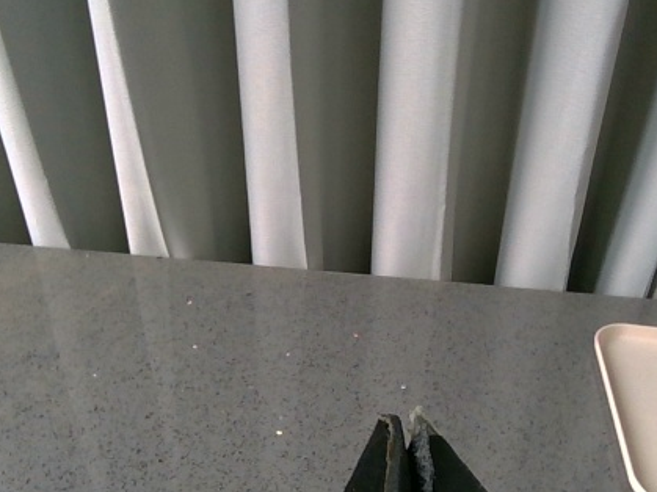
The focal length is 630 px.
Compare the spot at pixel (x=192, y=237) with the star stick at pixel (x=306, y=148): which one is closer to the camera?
no star stick in view

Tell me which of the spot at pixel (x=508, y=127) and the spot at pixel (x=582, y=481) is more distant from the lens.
spot at pixel (x=508, y=127)

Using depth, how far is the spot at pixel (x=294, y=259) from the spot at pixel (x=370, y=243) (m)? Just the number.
0.089

